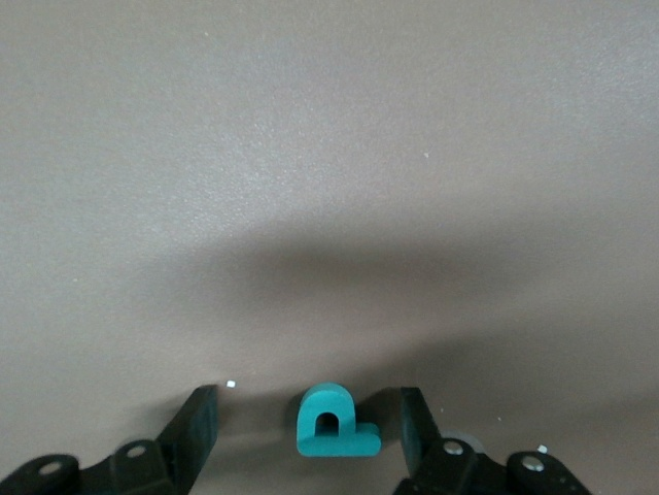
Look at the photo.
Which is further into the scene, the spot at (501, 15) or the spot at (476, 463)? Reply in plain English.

The spot at (501, 15), I'd say.

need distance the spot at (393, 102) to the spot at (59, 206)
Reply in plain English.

Looks like 12.7 centimeters.

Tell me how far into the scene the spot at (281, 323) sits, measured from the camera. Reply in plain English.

Maybe 15.1 centimeters.

